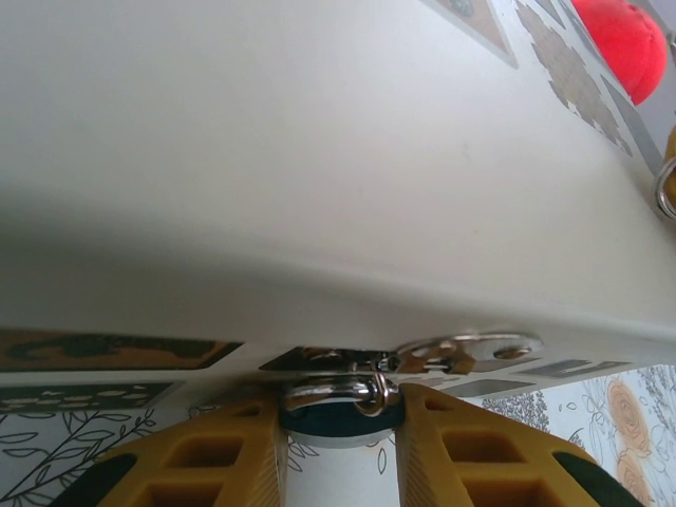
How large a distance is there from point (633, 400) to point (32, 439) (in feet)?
0.94

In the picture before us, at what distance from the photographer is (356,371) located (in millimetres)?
73

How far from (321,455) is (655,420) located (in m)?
0.24

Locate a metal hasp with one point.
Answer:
(464,349)

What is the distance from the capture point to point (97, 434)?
0.08 metres

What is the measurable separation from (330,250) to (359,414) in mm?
50

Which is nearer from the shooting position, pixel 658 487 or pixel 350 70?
pixel 350 70

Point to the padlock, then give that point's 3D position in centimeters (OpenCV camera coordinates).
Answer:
[338, 414], at (0.1, 3.0, 7.7)

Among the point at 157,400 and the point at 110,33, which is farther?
the point at 157,400

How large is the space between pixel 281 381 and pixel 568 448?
5.0 centimetres

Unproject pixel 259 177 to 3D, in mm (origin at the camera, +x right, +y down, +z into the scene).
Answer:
(-7, -7, 37)

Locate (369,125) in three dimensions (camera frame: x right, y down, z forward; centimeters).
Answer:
(0.4, -1.5, 4.7)

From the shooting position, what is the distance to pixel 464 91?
6.1 cm

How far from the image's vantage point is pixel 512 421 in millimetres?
73

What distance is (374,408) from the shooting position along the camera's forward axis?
0.07 meters

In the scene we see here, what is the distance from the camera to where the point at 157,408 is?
89 mm

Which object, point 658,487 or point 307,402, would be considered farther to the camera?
point 658,487

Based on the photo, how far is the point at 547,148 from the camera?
0.231 ft

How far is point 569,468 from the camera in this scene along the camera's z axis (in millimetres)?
59
